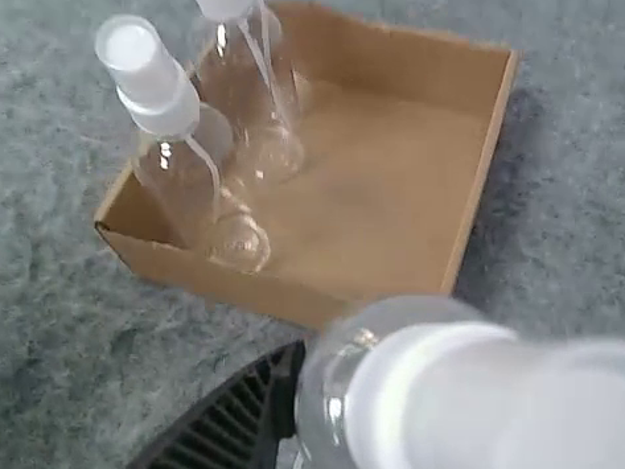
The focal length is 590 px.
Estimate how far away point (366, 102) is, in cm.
35.3
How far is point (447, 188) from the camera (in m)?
0.323
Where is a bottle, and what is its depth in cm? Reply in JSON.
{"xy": [183, 157], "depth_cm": 21.9}
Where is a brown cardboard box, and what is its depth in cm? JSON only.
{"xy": [406, 103], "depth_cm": 34.5}
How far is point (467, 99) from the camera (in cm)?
32.8
